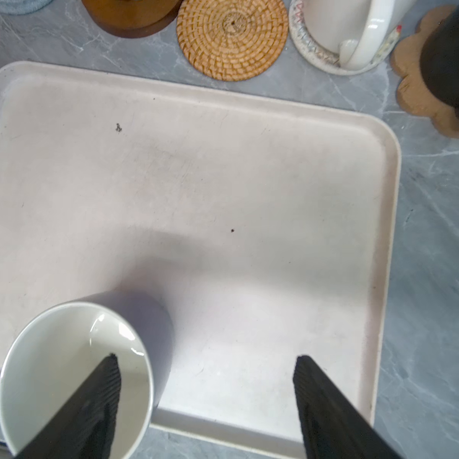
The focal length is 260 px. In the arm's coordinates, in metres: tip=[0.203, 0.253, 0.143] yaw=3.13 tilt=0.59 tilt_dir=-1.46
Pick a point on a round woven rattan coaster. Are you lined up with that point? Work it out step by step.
Round woven rattan coaster: at (232, 37)
Going straight down, the gripper lands at: (220, 302)
Error right in the image: about 0.013 m
Error up in the image: about 0.232 m
Image right, in the arm's axes = (cos(yaw), sin(yaw)) = (cos(3.13), sin(3.13)) = (-1.000, 0.012)
Image up, in the arm's axes = (-sin(yaw), cos(yaw)) = (-0.012, -1.000)
Move = error right * image right + error up * image up = 0.013 * (-1.000, 0.012) + 0.232 * (-0.012, -1.000) = (-0.016, -0.232) m
Target = tip + move = (0.203, 0.253) + (-0.016, -0.232) = (0.187, 0.021) m
Length of the move = sqrt((-0.016)^2 + (-0.232)^2) = 0.233 m
Lined up (within 0.02 m)? 0.233 >= 0.02, so no
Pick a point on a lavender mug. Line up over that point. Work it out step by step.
Lavender mug: at (59, 349)
Going straight down, the gripper lands at: (220, 302)
Error right in the image: about -0.106 m
Error up in the image: about -0.020 m
Image right, in the arm's axes = (cos(yaw), sin(yaw)) = (cos(3.13), sin(3.13)) = (-1.000, 0.012)
Image up, in the arm's axes = (-sin(yaw), cos(yaw)) = (-0.012, -1.000)
Move = error right * image right + error up * image up = -0.106 * (-1.000, 0.012) + (-0.020) * (-0.012, -1.000) = (0.106, 0.019) m
Target = tip + move = (0.203, 0.253) + (0.106, 0.019) = (0.309, 0.272) m
Length of the move = sqrt(0.106^2 + 0.019^2) = 0.108 m
Lined up to begin with (within 0.02 m)? 0.108 >= 0.02, so no
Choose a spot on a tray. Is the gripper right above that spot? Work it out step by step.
Tray: at (210, 179)
Going straight down, the gripper lands at: (220, 302)
Error right in the image: about -0.008 m
Error up in the image: about 0.103 m
Image right, in the arm's axes = (cos(yaw), sin(yaw)) = (cos(3.13), sin(3.13)) = (-1.000, 0.012)
Image up, in the arm's axes = (-sin(yaw), cos(yaw)) = (-0.012, -1.000)
Move = error right * image right + error up * image up = -0.008 * (-1.000, 0.012) + 0.103 * (-0.012, -1.000) = (0.007, -0.103) m
Target = tip + move = (0.203, 0.253) + (0.007, -0.103) = (0.210, 0.150) m
Length of the move = sqrt(0.007^2 + (-0.103)^2) = 0.103 m
Lined up (within 0.02 m)? 0.103 >= 0.02, so no
